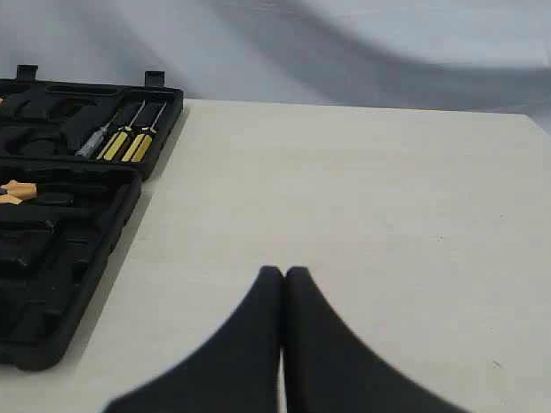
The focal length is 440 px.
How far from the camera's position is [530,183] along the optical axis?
500mm

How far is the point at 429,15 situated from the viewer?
786 millimetres

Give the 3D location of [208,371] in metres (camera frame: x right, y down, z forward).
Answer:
(-0.010, 0.025, 0.067)

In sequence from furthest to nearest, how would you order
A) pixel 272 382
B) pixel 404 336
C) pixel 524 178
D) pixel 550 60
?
1. pixel 550 60
2. pixel 524 178
3. pixel 404 336
4. pixel 272 382

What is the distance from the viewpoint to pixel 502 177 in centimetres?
50.9

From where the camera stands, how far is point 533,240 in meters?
0.42

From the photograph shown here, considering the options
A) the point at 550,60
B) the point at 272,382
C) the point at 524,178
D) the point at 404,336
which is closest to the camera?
the point at 272,382

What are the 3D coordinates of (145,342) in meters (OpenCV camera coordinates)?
(-0.091, 0.095, 0.312)

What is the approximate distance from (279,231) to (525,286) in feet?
0.69

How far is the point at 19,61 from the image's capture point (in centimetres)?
82.3

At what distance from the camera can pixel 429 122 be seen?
2.050ft

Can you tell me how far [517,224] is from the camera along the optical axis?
436 millimetres

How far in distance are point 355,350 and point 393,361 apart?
25.2cm

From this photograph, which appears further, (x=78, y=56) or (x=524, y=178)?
(x=78, y=56)

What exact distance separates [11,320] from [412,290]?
29.9 cm

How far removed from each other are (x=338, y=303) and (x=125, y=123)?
353 millimetres

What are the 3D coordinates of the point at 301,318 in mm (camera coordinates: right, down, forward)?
(5, 22, 89)

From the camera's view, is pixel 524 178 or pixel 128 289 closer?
pixel 128 289

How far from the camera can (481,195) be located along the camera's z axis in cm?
47.5

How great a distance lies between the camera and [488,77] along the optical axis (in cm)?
82.6

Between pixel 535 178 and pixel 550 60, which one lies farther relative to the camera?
pixel 550 60

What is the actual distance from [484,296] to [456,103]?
605 millimetres

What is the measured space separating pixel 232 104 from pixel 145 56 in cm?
28.5
